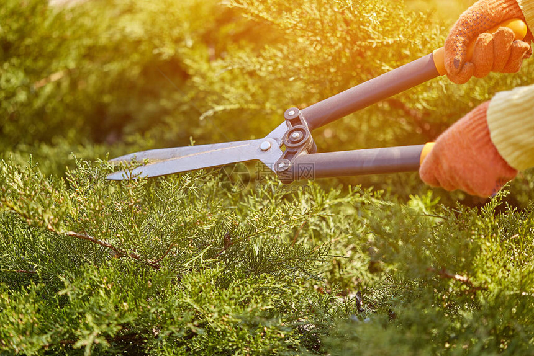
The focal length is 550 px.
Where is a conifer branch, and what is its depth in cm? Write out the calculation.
Location: (110, 247)
Opposite edges: (49, 227), (159, 266)
Apparent span = √((159 − 49)² + (266 − 227)²) = 117 px
True span ≈ 14.6 cm
Distance from the camera = focal length × true span ÷ apparent span = 550 × 14.6 ÷ 117 = 68.6 cm
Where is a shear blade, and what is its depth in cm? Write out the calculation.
Location: (196, 157)
Opposite edges: (107, 177), (279, 147)
Apparent span = √((279 − 107)² + (177 − 147)²) = 175 px
True span ≈ 25.0 cm
Distance from the camera = focal length × true span ÷ apparent span = 550 × 25.0 ÷ 175 = 78.6 cm
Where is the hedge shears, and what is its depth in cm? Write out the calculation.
Location: (303, 140)
Opposite edges: (107, 177), (523, 38)
Apparent span = √((523 − 107)² + (177 − 38)²) = 439 px
True span ≈ 60.2 cm
Distance from the camera = focal length × true span ÷ apparent span = 550 × 60.2 ÷ 439 = 75.4 cm
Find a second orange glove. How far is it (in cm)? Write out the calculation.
Location: (467, 159)
Opposite edges: (429, 185), (490, 140)
Apparent span = √((490 − 429)² + (185 − 140)²) = 76 px
True span ≈ 8.5 cm
Distance from the camera = focal length × true span ÷ apparent span = 550 × 8.5 ÷ 76 = 61.5 cm
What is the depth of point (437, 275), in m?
0.678
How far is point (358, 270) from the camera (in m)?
0.861
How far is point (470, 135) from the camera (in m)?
0.614
